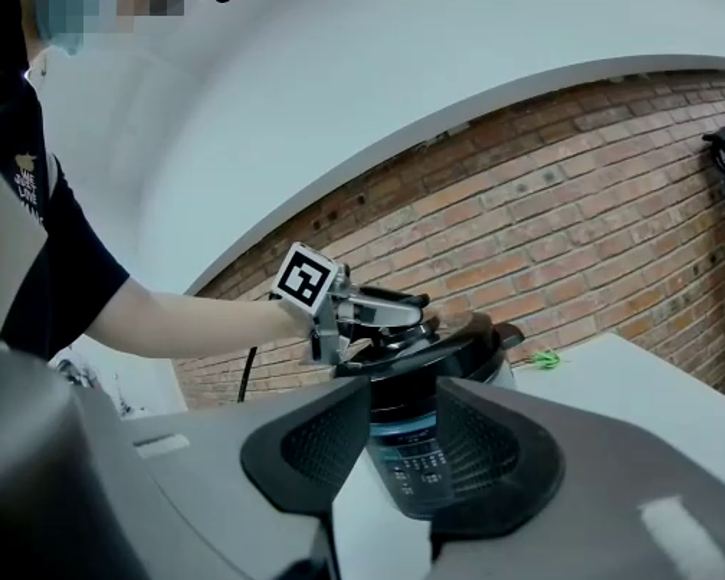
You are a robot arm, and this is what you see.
1. Out of the spot at pixel [371, 187] and the control panel @ [410, 464], which is closer in?
the control panel @ [410, 464]
2. How far does the spot at pixel [560, 180] lie from the point of view of this shot?
374 mm
3. What's the camera's distance to the spot at pixel [394, 137]?
471 mm
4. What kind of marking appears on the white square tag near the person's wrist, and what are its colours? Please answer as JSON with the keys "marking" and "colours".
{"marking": "square fiducial marker", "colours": ["black", "white"]}
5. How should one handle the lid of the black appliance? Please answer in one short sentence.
Grasp the lid firmly by its handle and lift it with care, as it may be hot.
6. How far off is the control panel @ [410, 464] from the spot at pixel [317, 343]?
184 mm
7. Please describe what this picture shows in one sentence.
A person in a dark T-shirt, with a gripper device at the hand, reaches for the lid of a black cooker on a white table beside a brick wall, seen from between the jaws of another gripper.
